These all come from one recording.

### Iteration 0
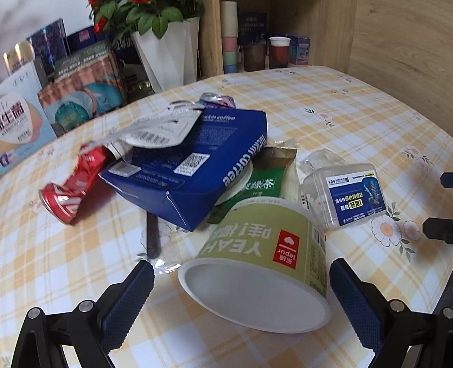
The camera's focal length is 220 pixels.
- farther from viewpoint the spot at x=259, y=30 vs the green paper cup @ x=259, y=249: The spot at x=259, y=30
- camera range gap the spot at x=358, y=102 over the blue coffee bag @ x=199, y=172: 23 cm

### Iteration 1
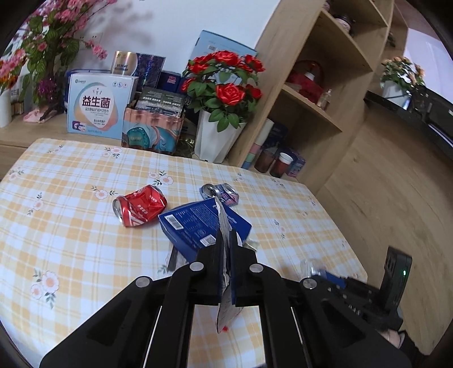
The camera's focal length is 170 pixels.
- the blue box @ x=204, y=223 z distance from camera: 32 cm

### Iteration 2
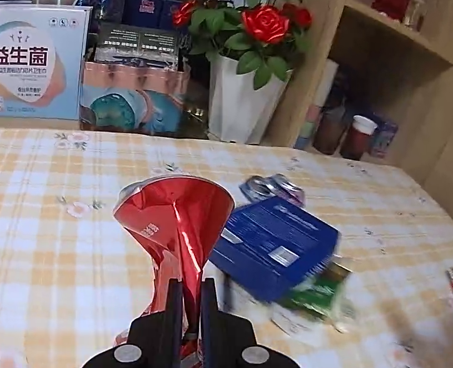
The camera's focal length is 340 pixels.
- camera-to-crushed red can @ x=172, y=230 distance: 12 cm
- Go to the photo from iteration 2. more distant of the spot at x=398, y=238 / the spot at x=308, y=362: The spot at x=398, y=238

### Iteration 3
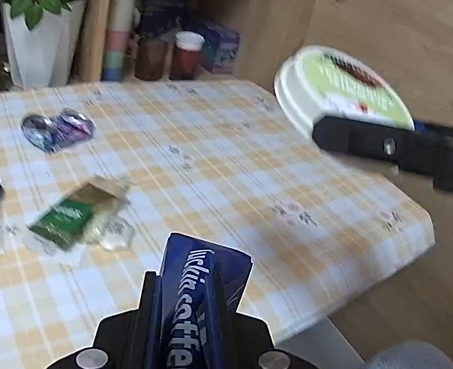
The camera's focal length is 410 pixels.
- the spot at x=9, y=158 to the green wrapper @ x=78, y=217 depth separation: 10 cm
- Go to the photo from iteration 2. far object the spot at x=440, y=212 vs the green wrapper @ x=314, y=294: The spot at x=440, y=212
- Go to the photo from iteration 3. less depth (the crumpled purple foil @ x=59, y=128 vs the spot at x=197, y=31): The crumpled purple foil @ x=59, y=128

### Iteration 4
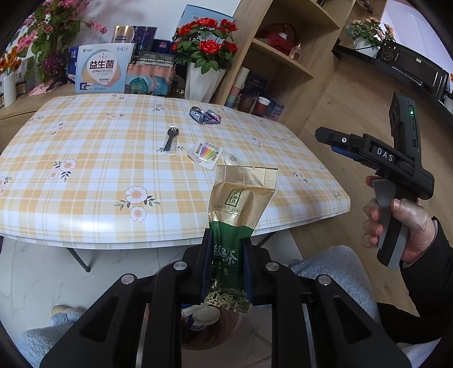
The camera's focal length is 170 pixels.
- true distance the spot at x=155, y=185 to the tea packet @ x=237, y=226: 23 cm
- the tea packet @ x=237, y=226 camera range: 11 cm
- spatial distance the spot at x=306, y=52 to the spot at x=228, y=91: 58 cm
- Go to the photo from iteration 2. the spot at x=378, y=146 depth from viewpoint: 95 cm
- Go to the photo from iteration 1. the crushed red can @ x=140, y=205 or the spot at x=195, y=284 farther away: The crushed red can @ x=140, y=205
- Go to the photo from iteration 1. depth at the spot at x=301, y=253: 43 cm
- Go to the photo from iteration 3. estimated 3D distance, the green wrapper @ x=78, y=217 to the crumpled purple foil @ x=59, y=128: 23 cm
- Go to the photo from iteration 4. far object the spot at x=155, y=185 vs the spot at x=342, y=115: The spot at x=342, y=115
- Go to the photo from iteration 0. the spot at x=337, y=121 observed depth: 33 cm
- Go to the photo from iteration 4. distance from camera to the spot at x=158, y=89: 59 cm
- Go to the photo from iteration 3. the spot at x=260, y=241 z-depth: 51 cm
